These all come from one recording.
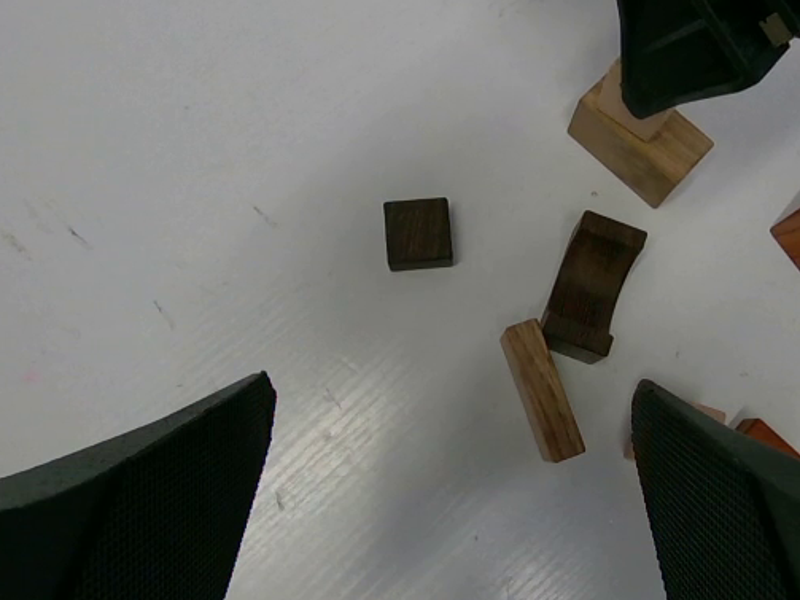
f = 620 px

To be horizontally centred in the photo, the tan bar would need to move left.
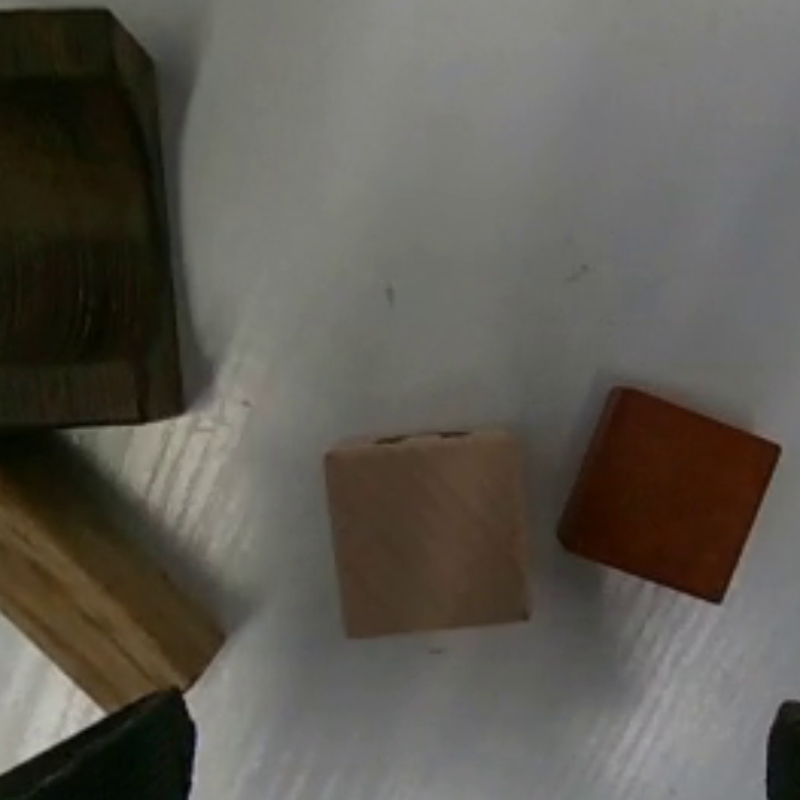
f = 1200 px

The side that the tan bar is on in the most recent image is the left.
